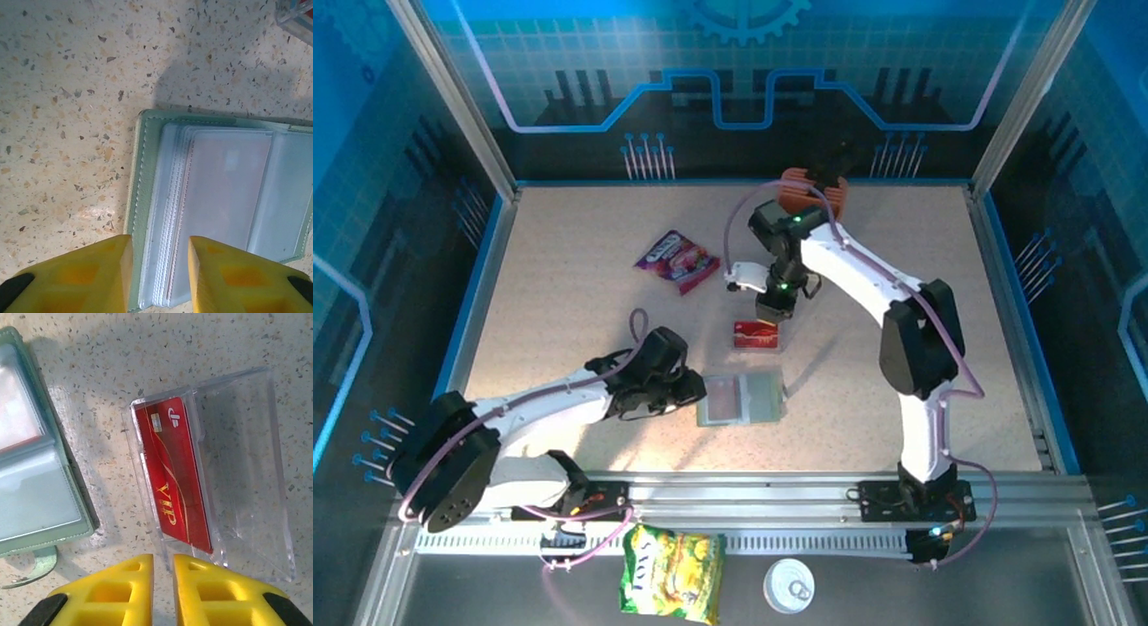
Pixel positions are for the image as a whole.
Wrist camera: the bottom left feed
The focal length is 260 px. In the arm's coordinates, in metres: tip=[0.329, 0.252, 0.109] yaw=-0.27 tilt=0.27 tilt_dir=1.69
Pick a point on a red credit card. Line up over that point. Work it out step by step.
Red credit card: at (174, 473)
Going straight down, the gripper lands at: (173, 505)
Error right in the picture ~ 0.000 m
Error up in the picture ~ 0.021 m
Picture right, in the arm's axes = (cos(yaw), sin(yaw)) = (cos(-0.27), sin(-0.27)) = (0.964, -0.267)
Picture up, in the arm's axes = (-sin(yaw), cos(yaw)) = (0.267, 0.964)
Move = error right * picture right + error up * picture up = 0.000 * (0.964, -0.267) + 0.021 * (0.267, 0.964) = (0.006, 0.020) m
New position = tip + move = (0.329, 0.252) + (0.006, 0.020) = (0.335, 0.272) m
Length of the move = sqrt(0.006**2 + 0.020**2) = 0.021 m
Lined up before the move (within 0.02 m)? 0.021 >= 0.02, so no
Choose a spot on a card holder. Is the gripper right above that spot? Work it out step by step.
Card holder: at (15, 443)
Going straight down, the gripper lands at: (173, 505)
Error right in the picture ~ -0.116 m
Error up in the picture ~ 0.035 m
Picture right, in the arm's axes = (cos(yaw), sin(yaw)) = (cos(-0.27), sin(-0.27)) = (0.964, -0.267)
Picture up, in the arm's axes = (-sin(yaw), cos(yaw)) = (0.267, 0.964)
Move = error right * picture right + error up * picture up = -0.116 * (0.964, -0.267) + 0.035 * (0.267, 0.964) = (-0.102, 0.065) m
New position = tip + move = (0.329, 0.252) + (-0.102, 0.065) = (0.227, 0.317) m
Length of the move = sqrt((-0.102)**2 + 0.065**2) = 0.121 m
Lined up (within 0.02 m)? 0.121 >= 0.02, so no
